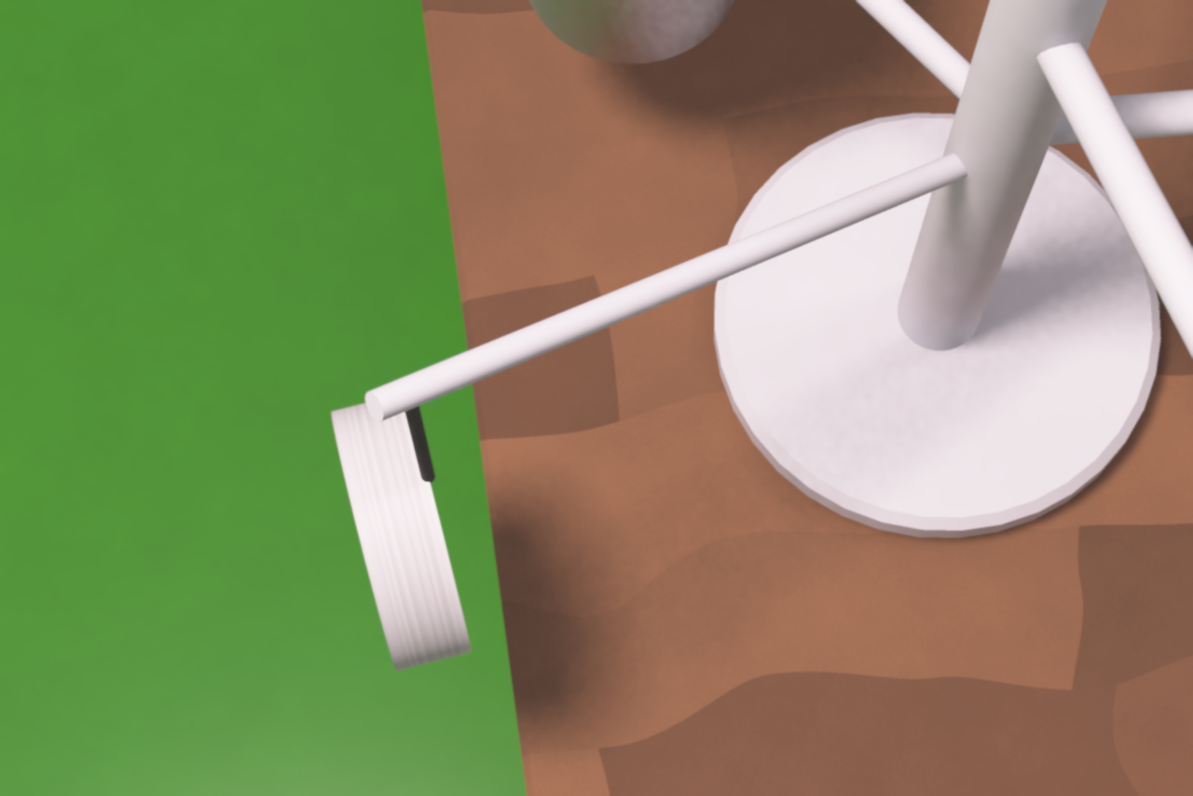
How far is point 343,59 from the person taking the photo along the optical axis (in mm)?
1599

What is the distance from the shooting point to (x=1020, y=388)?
72.6 centimetres

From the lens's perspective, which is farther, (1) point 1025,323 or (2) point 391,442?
(1) point 1025,323

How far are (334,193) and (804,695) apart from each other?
2.989 feet

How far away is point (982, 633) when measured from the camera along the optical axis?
0.717 metres

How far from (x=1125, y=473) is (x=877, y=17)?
0.627ft

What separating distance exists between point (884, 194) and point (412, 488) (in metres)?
0.132

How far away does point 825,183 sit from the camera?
747mm

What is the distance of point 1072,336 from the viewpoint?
28.77 inches

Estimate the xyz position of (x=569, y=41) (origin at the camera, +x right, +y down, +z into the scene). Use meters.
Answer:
(-0.008, -0.098, 0.695)

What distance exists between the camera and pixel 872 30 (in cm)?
77.8

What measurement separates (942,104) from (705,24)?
0.378ft

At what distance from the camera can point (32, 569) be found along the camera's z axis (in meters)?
1.494

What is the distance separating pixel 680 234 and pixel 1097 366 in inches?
5.08

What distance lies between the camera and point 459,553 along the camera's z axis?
1496mm

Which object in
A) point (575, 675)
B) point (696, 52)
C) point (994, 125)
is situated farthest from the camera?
point (696, 52)

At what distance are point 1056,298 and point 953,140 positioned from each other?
0.133m

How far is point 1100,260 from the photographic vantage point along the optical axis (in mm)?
738

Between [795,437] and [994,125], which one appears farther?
[795,437]

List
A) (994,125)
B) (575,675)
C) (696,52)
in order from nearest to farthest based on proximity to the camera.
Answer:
(994,125)
(575,675)
(696,52)

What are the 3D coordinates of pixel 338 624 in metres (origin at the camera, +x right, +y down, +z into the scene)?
(-0.151, 0.133, 1.482)

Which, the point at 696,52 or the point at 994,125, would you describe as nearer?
the point at 994,125

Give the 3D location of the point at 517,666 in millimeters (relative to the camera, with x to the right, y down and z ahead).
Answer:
(-22, 76, 715)
